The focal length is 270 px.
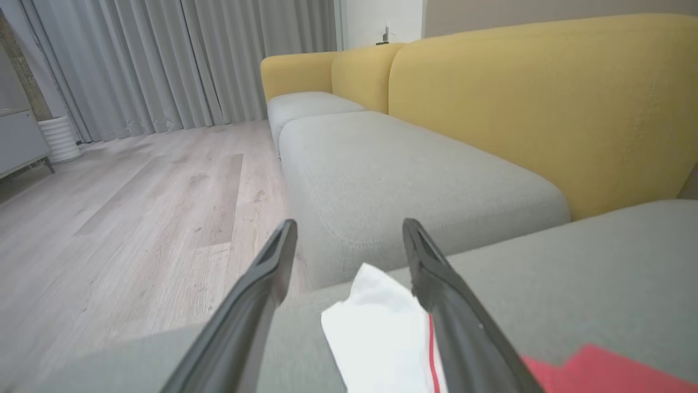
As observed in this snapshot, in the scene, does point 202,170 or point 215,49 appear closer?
point 202,170

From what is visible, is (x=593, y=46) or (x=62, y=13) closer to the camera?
(x=593, y=46)

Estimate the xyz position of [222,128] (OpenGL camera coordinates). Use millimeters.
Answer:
(-1387, 874, -2917)

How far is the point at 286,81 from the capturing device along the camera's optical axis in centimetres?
238.9

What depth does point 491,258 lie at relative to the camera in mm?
351

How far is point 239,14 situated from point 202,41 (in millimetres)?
481

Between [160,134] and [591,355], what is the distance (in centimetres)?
357.4

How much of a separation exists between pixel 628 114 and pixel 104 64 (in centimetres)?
383.1

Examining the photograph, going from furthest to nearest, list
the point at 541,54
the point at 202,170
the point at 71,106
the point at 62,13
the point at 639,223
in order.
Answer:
the point at 71,106 > the point at 62,13 > the point at 202,170 > the point at 541,54 > the point at 639,223

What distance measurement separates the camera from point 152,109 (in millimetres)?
2826

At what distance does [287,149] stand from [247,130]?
197.8 cm

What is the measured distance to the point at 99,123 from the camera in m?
2.711

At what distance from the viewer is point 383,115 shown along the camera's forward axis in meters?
1.289

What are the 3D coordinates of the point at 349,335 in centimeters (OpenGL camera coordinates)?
(0.1, -12.4, -25.7)

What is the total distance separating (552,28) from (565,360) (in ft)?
2.573

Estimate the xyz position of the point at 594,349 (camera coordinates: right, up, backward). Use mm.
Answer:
(213, -122, -218)

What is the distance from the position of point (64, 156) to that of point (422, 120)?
289.7 centimetres

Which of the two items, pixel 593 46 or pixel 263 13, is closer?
pixel 593 46

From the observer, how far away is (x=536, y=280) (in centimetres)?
29.9

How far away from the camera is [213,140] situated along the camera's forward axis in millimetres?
2501

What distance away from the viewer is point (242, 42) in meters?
2.840

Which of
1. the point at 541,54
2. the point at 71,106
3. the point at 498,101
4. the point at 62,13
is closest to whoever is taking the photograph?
the point at 541,54

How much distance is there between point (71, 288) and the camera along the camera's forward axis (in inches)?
33.48
